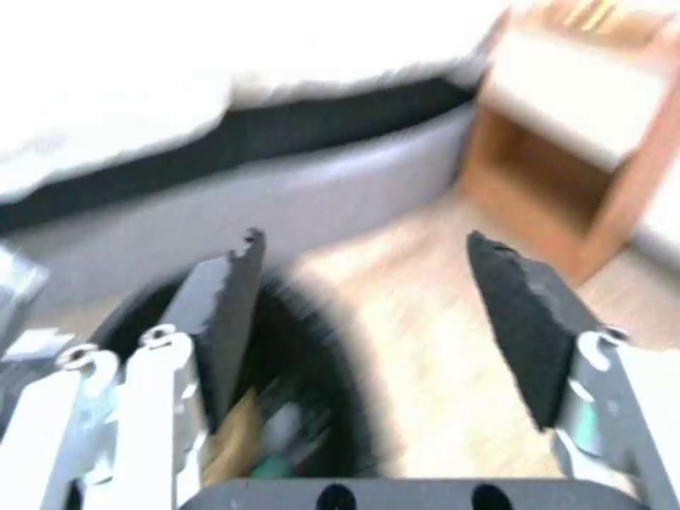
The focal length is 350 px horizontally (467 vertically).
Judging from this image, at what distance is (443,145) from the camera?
0.972m

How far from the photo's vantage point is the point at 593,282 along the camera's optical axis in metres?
0.868

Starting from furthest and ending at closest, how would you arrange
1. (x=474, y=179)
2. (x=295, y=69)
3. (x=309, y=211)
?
(x=474, y=179) → (x=309, y=211) → (x=295, y=69)

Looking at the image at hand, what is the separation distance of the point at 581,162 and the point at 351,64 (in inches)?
28.67

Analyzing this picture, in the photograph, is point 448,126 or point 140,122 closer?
point 140,122

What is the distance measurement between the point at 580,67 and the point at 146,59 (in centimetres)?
86.5

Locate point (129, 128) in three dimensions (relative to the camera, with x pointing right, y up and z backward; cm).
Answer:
(-32.7, 15.0, -53.2)

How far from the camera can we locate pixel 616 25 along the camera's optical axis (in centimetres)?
69.5

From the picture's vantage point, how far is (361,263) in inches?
33.37

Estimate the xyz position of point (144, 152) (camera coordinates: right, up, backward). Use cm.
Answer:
(-34.4, 13.7, -60.3)

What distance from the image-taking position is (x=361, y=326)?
2.399 feet

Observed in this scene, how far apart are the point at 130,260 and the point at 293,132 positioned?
15.41 inches

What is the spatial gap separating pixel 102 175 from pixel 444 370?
680 millimetres

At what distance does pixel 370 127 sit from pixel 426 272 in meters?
0.298

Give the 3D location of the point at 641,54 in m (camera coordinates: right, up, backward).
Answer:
(0.591, 0.298, -0.675)

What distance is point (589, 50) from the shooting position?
2.430 feet

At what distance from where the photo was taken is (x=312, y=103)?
733mm

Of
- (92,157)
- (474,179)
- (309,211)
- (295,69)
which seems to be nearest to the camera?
(92,157)

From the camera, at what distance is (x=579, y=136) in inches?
31.58

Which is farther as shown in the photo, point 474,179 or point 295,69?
point 474,179

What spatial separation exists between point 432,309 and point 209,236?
19.92 inches

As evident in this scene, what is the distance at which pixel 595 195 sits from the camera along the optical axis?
97.6 centimetres
